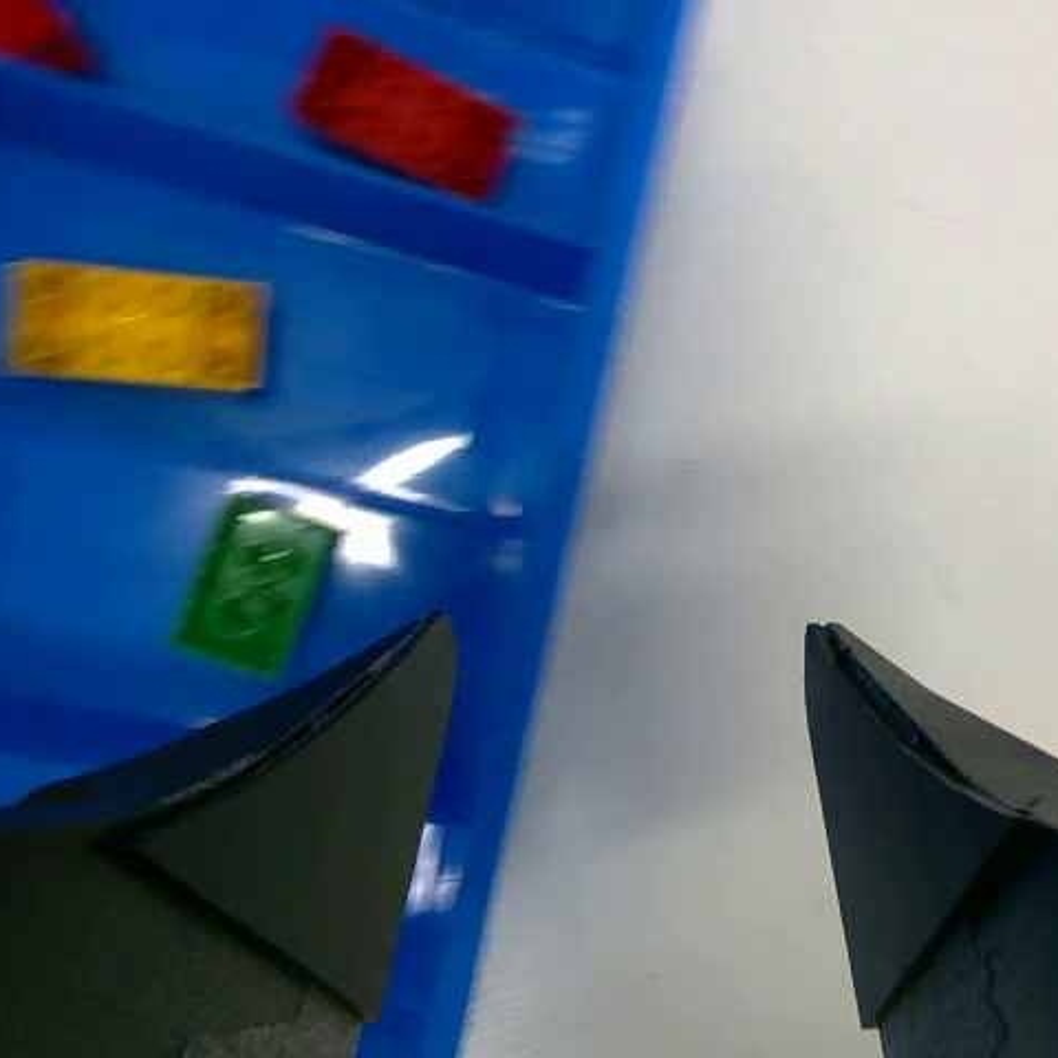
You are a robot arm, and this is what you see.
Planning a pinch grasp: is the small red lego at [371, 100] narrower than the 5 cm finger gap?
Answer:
Yep
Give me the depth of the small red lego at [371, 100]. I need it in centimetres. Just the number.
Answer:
26.4
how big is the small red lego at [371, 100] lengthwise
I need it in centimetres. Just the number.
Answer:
6.3
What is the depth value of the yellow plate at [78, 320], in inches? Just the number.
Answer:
9.5
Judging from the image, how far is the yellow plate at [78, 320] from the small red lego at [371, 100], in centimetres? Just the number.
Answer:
10.8
